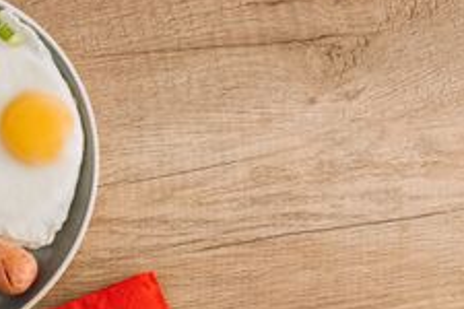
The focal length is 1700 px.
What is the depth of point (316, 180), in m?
1.139
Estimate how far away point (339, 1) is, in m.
1.149
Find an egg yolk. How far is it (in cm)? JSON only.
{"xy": [36, 126], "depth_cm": 107.0}
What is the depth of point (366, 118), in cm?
114.4
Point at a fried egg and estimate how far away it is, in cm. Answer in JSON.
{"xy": [19, 141], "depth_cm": 107.0}
